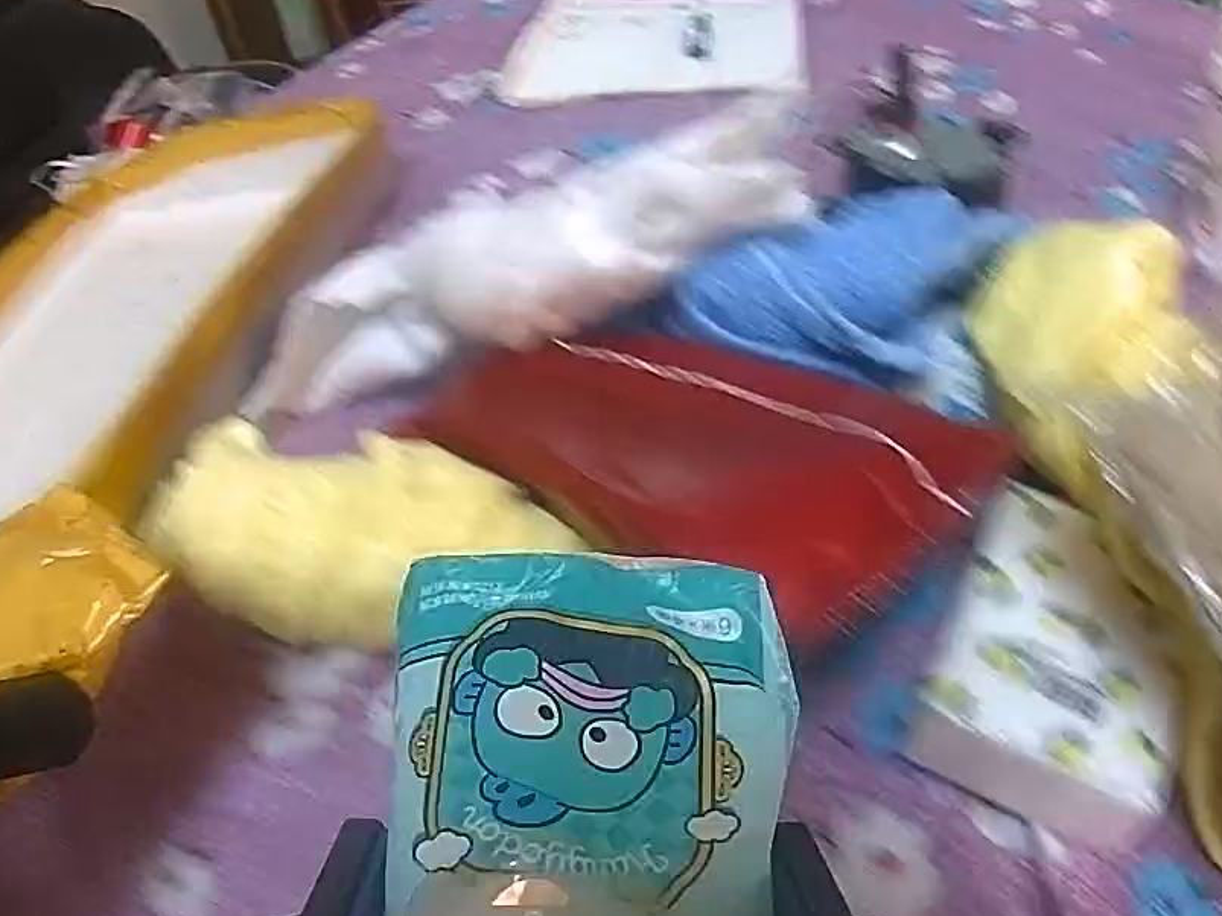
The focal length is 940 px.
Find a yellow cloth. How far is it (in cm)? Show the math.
Location: (308, 547)
Edge pixels: (351, 643), (376, 436)
Apparent size = sqrt((376 - 351)**2 + (643 - 436)**2) = 209 px
Physical size ~ 5.1 cm
Depth = focal length * physical size / apparent size = 940 * 5.1 / 209 = 22.9 cm
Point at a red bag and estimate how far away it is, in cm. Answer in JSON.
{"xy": [824, 486], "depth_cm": 18.5}
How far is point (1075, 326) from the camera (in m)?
0.190
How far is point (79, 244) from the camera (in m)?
0.438
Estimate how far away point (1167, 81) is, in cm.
42.1
